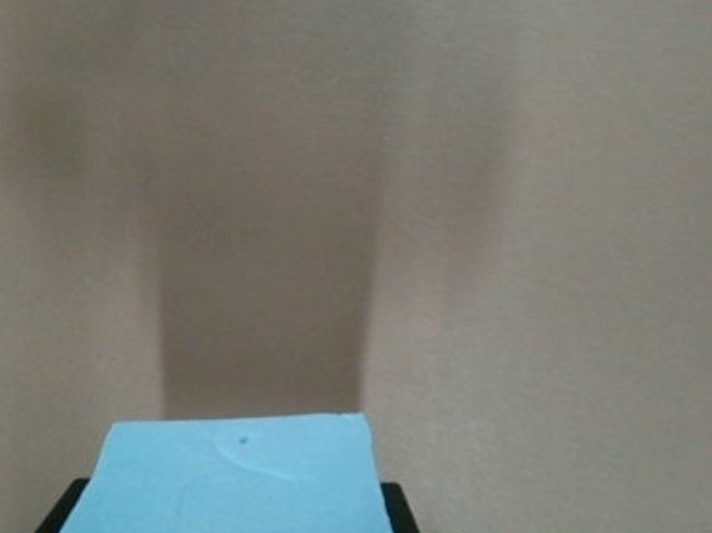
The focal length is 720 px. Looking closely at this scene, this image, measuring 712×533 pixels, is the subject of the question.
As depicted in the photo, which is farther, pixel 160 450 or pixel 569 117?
pixel 569 117

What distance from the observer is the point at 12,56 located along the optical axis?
212 millimetres

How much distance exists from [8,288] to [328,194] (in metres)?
0.108

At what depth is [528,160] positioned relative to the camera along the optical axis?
0.215 meters

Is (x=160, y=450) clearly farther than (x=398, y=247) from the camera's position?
No

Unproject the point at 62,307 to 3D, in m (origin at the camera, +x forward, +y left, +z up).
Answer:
(0.224, 0.095, -0.013)

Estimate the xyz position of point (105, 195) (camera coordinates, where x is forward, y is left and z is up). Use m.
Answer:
(0.218, 0.079, 0.022)

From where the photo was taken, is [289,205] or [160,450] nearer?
[160,450]

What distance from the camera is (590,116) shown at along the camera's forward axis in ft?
0.698

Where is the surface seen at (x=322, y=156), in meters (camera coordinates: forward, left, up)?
(0.216, 0.010, 0.033)

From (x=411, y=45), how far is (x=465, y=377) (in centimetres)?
10.0

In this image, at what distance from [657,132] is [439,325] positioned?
83 millimetres

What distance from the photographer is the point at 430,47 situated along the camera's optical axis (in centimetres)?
21.0

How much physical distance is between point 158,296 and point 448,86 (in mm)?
108

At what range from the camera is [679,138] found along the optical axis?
0.701 ft

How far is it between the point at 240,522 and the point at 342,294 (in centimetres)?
10.4

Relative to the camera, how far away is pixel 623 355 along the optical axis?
0.732ft

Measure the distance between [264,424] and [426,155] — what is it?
9.6cm

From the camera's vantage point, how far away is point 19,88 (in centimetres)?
21.4

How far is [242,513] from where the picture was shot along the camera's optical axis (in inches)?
5.03

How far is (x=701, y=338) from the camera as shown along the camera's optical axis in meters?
0.222
